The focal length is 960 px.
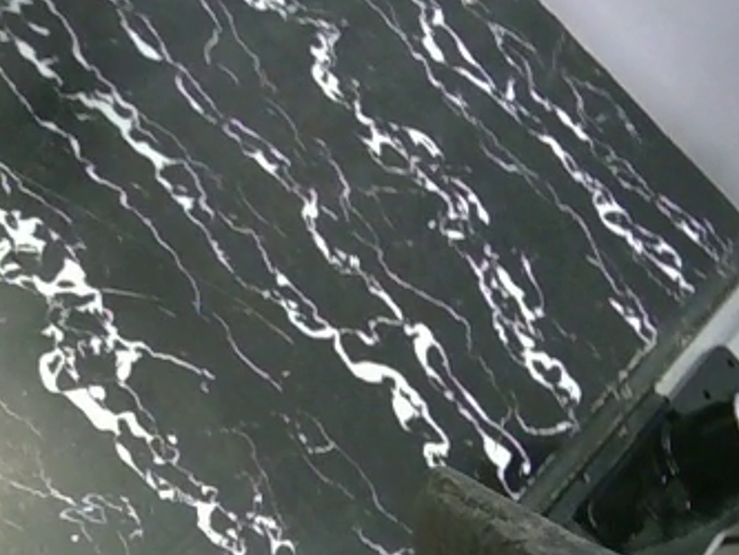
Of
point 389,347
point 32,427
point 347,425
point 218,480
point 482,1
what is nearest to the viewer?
point 32,427

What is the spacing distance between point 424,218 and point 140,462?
0.26 m

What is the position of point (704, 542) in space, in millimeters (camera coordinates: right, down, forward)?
(188, 154, 596)

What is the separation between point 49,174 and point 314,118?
0.19 m

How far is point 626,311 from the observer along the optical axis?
684mm

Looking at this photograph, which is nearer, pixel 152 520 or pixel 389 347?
pixel 152 520

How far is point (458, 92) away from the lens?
70.6cm

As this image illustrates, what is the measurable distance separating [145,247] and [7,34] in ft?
0.49

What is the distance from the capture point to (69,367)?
44.5 centimetres

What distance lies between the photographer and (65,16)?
552mm

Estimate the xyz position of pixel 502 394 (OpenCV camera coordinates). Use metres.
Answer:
(0.074, 0.069, 0.588)

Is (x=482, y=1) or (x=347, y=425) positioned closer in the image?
(x=347, y=425)

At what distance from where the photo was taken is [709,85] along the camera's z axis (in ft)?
2.69

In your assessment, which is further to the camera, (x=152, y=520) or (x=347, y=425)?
(x=347, y=425)

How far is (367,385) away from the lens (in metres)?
0.54

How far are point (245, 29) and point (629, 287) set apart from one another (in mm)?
307

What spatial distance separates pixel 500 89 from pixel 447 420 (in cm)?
27.9

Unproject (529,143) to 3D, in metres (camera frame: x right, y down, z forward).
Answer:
(0.105, -0.091, 0.718)

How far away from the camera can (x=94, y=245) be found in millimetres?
486

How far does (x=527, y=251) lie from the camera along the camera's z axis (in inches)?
26.03

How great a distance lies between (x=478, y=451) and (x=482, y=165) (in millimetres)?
212

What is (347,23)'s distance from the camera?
0.68 meters

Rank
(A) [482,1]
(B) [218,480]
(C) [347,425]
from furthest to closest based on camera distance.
(A) [482,1], (C) [347,425], (B) [218,480]
